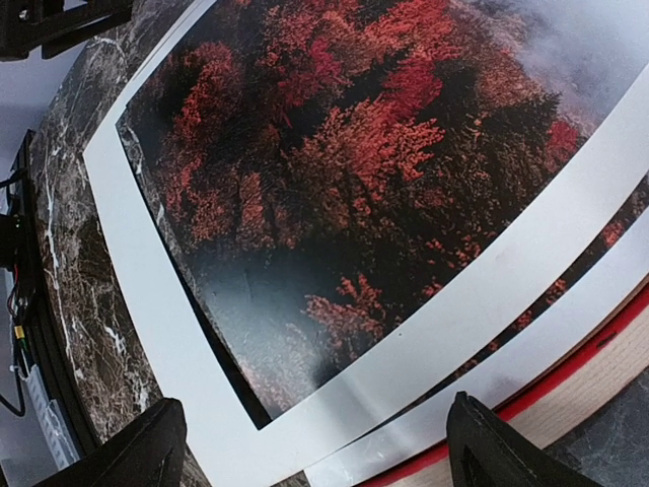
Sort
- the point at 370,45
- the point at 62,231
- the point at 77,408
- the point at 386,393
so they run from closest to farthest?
the point at 386,393 < the point at 370,45 < the point at 77,408 < the point at 62,231

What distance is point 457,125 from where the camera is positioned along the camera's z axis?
0.120m

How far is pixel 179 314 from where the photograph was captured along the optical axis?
171mm

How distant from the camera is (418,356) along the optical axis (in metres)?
0.115

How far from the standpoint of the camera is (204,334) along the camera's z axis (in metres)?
0.161

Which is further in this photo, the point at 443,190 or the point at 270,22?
the point at 270,22

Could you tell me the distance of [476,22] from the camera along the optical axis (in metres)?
0.120

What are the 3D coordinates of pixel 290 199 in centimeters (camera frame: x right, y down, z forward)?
(-1.1, -1.9, 14.8)

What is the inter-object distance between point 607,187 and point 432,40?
0.094 meters

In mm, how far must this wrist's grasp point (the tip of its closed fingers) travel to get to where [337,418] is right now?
36

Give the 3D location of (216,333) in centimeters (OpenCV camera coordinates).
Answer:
(-4.7, 4.2, 15.7)

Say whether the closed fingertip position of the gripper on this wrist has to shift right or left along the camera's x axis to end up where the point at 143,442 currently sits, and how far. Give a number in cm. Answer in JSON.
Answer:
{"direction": "left", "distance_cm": 4.2}

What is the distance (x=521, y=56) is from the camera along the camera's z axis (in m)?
0.110

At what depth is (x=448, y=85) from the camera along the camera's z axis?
0.124 metres

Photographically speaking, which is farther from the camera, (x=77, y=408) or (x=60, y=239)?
(x=60, y=239)

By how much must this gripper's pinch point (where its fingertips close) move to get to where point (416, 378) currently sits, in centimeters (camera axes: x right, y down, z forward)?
(3.5, -0.4, 2.0)

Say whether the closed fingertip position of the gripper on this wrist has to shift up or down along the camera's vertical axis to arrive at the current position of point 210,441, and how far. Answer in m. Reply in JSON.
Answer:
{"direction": "down", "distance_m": 0.049}

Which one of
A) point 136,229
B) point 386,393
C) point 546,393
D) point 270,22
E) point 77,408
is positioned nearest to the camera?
point 546,393

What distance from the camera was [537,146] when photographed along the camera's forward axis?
0.346 feet

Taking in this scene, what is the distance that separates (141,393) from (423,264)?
182 mm

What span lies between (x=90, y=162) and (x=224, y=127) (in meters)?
0.165

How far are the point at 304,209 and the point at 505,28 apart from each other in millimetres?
120

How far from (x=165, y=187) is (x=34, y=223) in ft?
0.858

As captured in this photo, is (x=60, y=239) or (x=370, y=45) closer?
(x=370, y=45)

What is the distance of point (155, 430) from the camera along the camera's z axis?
7.5 centimetres

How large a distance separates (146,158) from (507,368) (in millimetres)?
227

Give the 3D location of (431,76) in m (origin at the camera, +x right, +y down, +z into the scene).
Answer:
(0.048, -0.069, 0.127)
